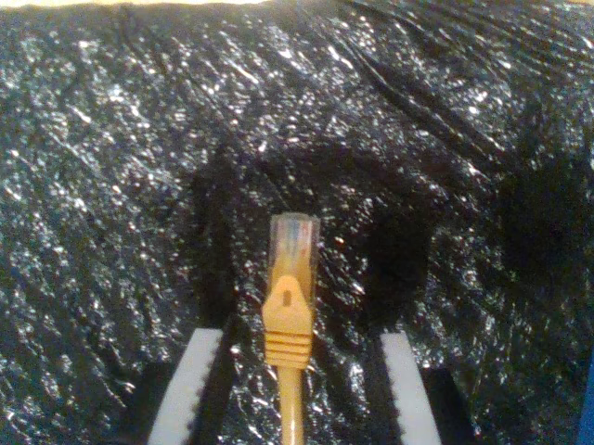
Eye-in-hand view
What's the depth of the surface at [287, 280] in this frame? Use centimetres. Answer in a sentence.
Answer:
Measured from the camera, the surface at [287, 280] is 13.0 centimetres away.
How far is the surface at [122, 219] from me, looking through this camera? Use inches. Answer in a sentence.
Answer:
Measured from the camera, the surface at [122, 219] is 5.6 inches away.
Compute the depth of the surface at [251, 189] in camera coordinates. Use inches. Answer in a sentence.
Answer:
In this image, the depth of the surface at [251, 189] is roughly 5.6 inches.
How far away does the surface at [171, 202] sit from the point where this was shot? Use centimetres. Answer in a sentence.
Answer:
From the lens, the surface at [171, 202] is about 14.2 centimetres away.
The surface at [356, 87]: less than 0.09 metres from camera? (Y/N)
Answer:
N
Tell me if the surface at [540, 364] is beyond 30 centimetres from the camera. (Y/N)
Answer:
N
